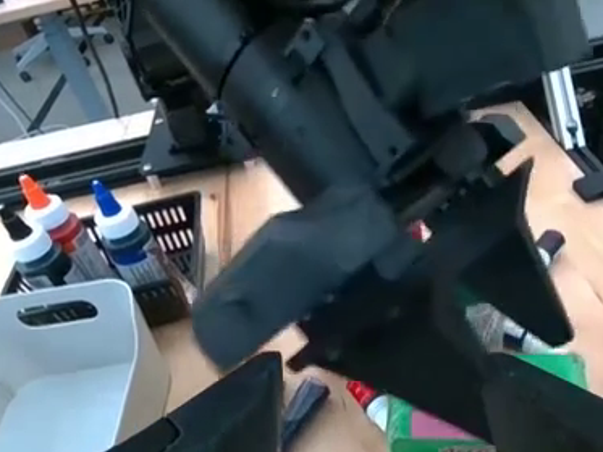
The end effector points straight at the green packet after shifting 0.9 in to the right and 2.5 in down.
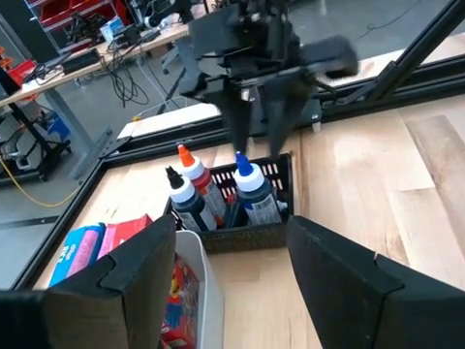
The end effector points straight at the black basket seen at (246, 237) after shifting 1.3 in to the right and 4.7 in down.
